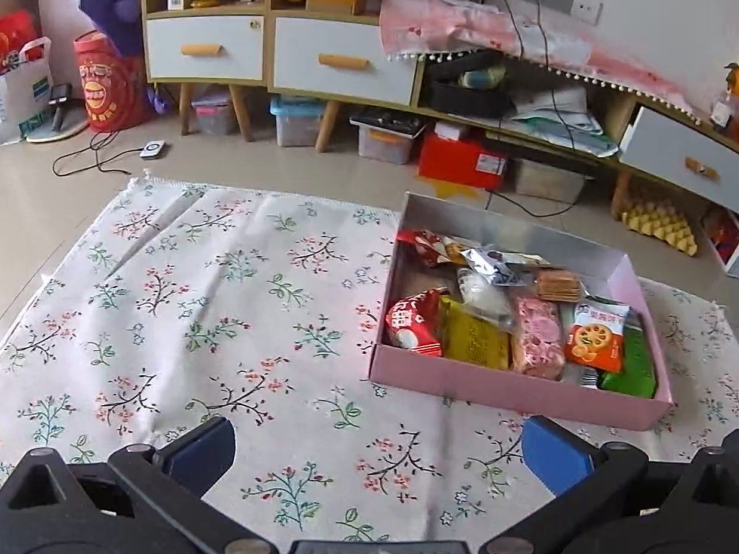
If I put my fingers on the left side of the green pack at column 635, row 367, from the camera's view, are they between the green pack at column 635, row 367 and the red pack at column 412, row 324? Yes
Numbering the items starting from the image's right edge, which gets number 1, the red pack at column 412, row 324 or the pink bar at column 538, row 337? The pink bar
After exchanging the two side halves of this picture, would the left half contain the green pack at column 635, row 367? Yes
